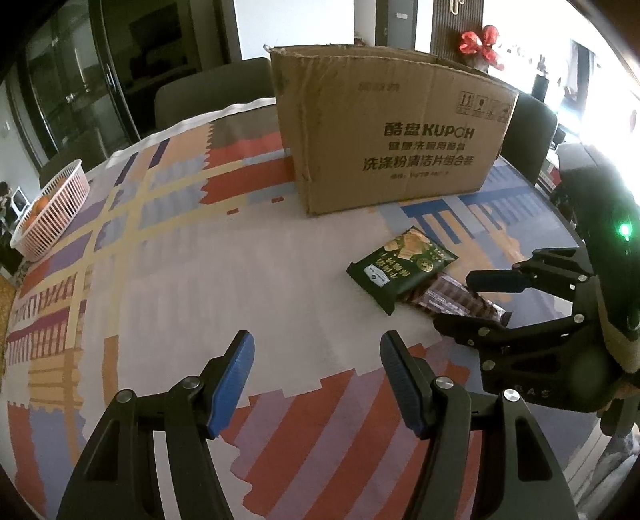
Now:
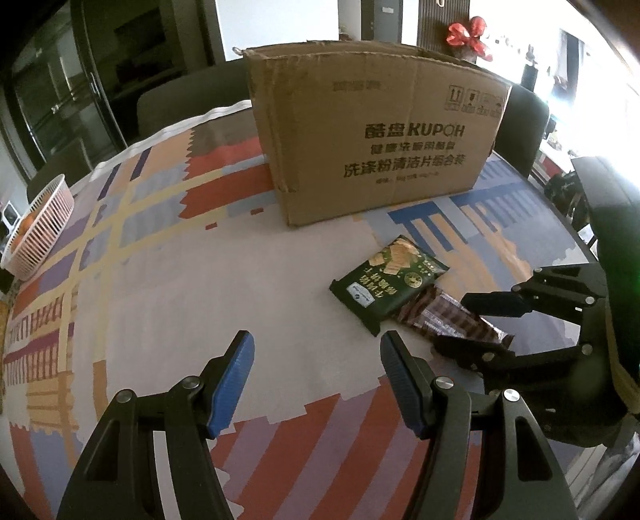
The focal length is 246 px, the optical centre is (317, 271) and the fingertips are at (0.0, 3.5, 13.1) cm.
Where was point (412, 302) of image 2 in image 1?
[423, 285]
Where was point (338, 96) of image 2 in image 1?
[362, 95]
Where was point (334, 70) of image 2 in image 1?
[360, 72]
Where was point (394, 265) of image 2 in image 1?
[407, 251]
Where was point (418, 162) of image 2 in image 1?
[431, 160]
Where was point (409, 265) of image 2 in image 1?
[421, 252]
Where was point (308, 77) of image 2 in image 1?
[337, 76]
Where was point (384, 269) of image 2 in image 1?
[398, 254]
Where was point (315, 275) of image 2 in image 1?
[332, 259]
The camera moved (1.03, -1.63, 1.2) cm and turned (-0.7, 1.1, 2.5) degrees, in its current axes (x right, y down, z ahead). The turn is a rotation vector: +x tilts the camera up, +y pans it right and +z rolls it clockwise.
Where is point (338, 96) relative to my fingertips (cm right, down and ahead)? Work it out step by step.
Same point in image 1: (362, 95)
Lens distortion: too large to triangulate
Depth by eye ≈ 12.7 cm
Right of the camera ≈ 1.3 cm
Down from the camera ≈ -11.2 cm
Offset = (right, down, depth) − fingertips = (1.3, -11.2, 12.7) − (0.0, 3.5, 13.1) = (1.3, -14.7, -0.4) cm
Would closing now pinch that exact spot? no
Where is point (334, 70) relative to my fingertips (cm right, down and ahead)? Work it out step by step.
Same point in image 1: (360, 72)
Lens distortion: too large to triangulate
Depth by eye ≈ 11.1 cm
Right of the camera ≈ 1.0 cm
Down from the camera ≈ -12.1 cm
Offset = (right, down, depth) − fingertips = (1.0, -12.1, 11.1) − (0.0, 3.5, 13.1) = (1.0, -15.6, -2.0) cm
Would closing now pinch that exact spot? no
